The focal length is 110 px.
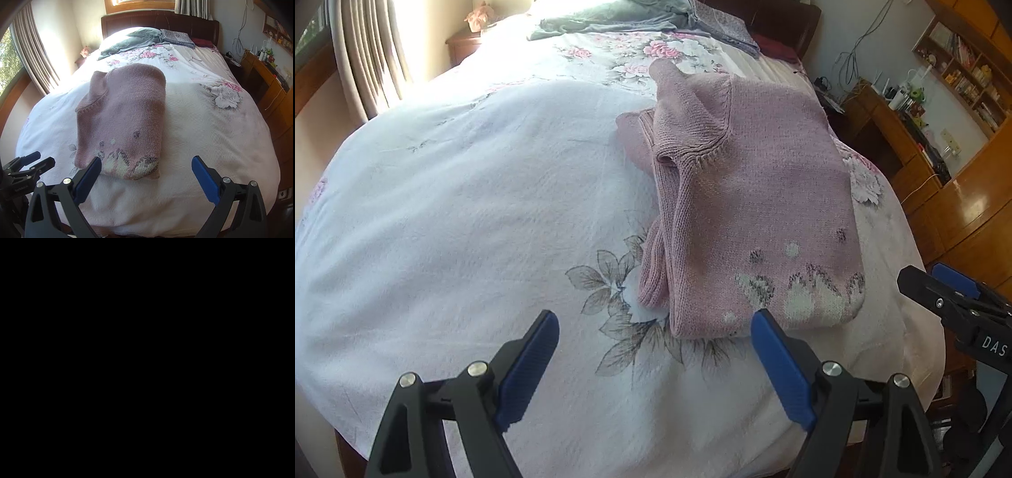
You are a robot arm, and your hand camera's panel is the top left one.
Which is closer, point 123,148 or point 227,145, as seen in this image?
point 123,148

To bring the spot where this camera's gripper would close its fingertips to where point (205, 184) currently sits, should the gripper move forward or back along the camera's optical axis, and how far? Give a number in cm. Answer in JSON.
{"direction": "back", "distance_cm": 5.3}

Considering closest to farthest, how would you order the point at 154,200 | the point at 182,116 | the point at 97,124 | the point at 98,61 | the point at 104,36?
the point at 154,200, the point at 97,124, the point at 182,116, the point at 98,61, the point at 104,36

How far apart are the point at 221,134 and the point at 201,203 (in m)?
0.184

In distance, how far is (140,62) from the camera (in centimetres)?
83.9

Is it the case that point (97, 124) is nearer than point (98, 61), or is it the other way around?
point (97, 124)

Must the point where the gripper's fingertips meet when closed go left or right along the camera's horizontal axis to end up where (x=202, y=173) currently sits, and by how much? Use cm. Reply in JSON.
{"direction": "right", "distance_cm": 5.0}

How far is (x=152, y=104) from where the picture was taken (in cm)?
18.9

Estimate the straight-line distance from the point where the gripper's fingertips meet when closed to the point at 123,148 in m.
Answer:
0.068

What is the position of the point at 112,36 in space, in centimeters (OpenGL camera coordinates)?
(-40.7, 109.2, -103.5)

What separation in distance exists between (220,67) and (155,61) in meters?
0.662

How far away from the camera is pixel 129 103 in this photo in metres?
0.199

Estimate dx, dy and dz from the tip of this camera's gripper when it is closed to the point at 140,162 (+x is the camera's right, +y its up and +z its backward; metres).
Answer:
(-0.009, -0.023, -0.041)

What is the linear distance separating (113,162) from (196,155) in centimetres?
16.1

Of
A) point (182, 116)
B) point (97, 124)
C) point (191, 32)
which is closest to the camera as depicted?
point (97, 124)

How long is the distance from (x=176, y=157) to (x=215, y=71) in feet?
3.034

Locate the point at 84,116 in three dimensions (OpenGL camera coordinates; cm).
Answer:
(-13.3, 1.8, -21.9)

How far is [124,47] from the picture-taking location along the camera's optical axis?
0.997 metres

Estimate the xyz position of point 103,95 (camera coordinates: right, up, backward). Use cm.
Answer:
(-9.5, 6.5, -23.3)

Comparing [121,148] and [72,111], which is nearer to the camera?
[121,148]

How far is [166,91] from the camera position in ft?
1.115

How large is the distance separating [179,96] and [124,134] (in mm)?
214

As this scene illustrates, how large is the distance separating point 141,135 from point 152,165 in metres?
0.051

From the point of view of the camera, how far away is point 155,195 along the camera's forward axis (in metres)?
0.177

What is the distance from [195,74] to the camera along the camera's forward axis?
612 mm

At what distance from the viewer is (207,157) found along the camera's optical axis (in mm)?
206

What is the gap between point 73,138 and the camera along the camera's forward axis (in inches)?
11.39
